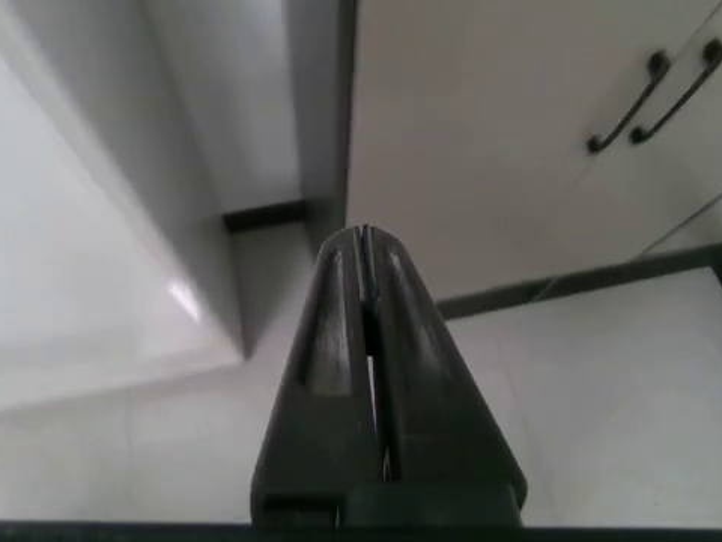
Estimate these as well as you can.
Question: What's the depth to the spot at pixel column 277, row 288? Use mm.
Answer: The depth is 1159 mm.

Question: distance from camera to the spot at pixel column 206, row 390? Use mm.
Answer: The camera is 1035 mm from the spot at pixel column 206, row 390.

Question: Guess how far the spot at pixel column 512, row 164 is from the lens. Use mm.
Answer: I'd say 552 mm.

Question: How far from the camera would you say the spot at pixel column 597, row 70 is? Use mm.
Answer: The depth is 455 mm.

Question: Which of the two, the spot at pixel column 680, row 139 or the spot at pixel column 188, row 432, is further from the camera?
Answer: The spot at pixel column 188, row 432 is deeper.

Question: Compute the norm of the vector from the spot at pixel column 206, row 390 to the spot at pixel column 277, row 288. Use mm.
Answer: roughly 282 mm

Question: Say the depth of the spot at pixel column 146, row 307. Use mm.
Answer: 576 mm.

